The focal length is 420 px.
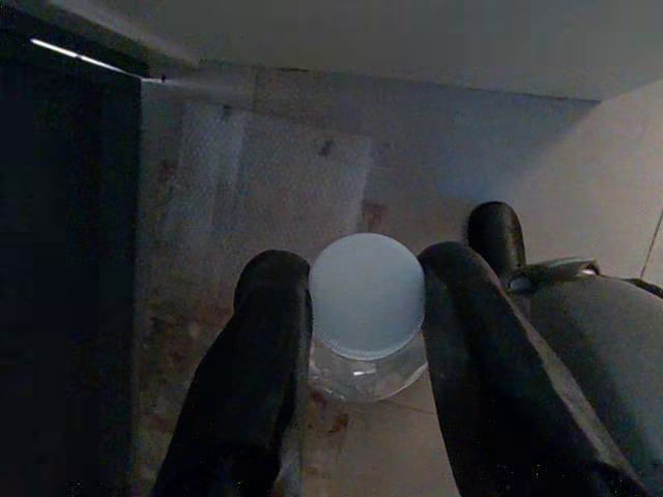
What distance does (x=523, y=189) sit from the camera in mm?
589

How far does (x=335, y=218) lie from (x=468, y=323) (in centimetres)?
57.9

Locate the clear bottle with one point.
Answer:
[365,312]

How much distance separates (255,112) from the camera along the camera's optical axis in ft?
2.131

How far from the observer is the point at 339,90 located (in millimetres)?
617

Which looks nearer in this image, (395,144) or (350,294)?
(350,294)

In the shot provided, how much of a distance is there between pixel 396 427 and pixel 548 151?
0.490m

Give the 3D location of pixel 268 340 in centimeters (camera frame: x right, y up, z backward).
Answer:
(-1.0, -1.5, -6.6)

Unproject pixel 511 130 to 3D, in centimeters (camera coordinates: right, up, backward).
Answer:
(24.2, 16.0, -57.8)

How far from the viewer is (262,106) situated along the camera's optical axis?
646mm

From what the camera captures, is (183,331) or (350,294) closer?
(350,294)

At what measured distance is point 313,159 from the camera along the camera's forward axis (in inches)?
25.19

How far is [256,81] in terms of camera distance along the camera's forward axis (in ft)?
2.108

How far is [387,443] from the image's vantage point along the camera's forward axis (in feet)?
2.350

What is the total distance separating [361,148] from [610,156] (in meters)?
0.336

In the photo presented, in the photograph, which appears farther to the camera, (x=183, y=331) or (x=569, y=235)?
(x=183, y=331)

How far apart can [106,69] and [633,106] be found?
0.726 m

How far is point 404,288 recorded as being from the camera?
9.5 centimetres
